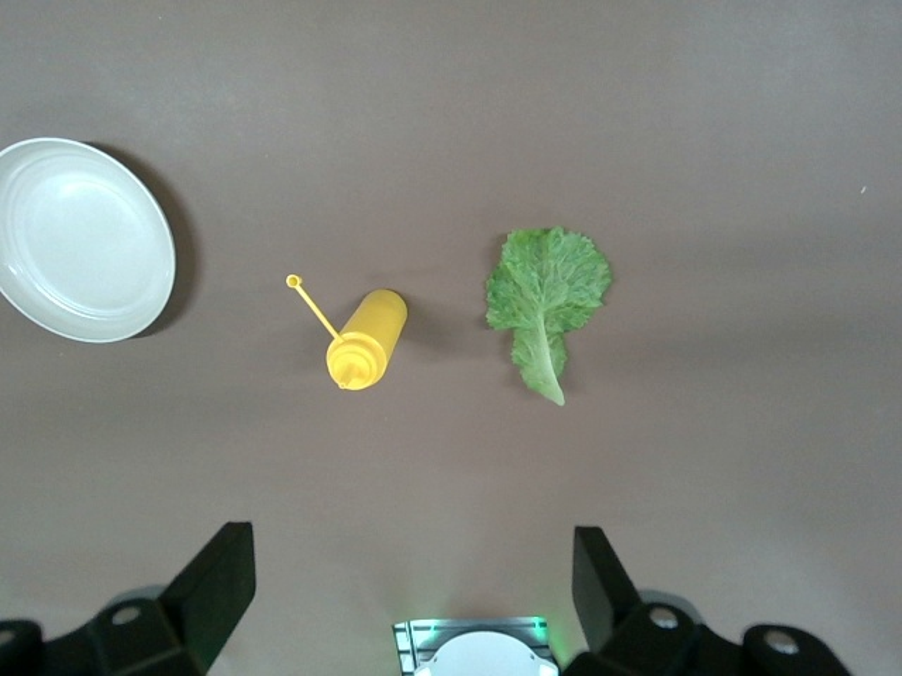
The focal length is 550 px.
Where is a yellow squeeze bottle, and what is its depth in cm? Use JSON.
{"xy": [358, 355], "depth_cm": 41.1}
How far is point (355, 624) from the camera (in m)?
0.70
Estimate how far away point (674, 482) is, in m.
0.61
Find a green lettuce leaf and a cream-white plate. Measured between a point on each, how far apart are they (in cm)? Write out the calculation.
Green lettuce leaf: pixel (546, 288), depth ≈ 51.9 cm
Cream-white plate: pixel (86, 238), depth ≈ 54.2 cm
Difference in the image plane ≈ 45.9 cm
Depth difference = 54.2 - 51.9 = 2.3 cm
Straight-line distance = √(difference in the image plane² + depth difference²) = √(45.9² + 2.3²) = 46.0 cm
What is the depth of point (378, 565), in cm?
66.9
